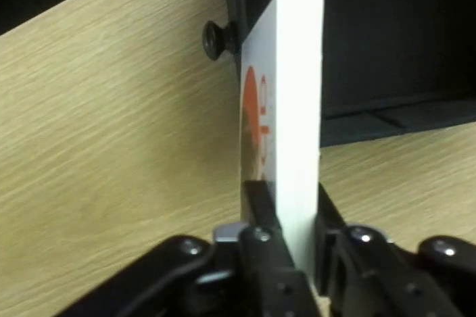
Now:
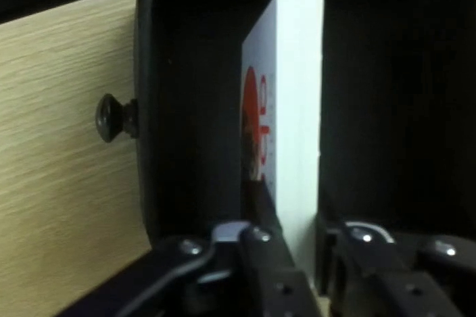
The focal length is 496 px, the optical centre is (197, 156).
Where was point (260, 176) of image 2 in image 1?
moved
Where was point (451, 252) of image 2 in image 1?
on the gripper
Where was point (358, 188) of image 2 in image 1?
[425, 69]
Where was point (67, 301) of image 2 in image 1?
[195, 188]
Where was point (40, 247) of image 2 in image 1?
[168, 149]
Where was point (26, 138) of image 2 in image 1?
[145, 66]
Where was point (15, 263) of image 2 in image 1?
[152, 164]
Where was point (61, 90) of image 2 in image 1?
[166, 23]
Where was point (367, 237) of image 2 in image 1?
on the gripper
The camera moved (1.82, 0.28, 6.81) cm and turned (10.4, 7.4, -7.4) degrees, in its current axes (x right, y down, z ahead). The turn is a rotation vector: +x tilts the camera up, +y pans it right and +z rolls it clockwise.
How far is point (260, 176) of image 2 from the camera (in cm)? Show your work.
Same point in image 1: it moved, so can't triangulate
Depth: about 17.7 cm
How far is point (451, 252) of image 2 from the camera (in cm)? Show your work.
Same point in image 1: it moves with the camera, so can't triangulate
Depth: about 11.8 cm
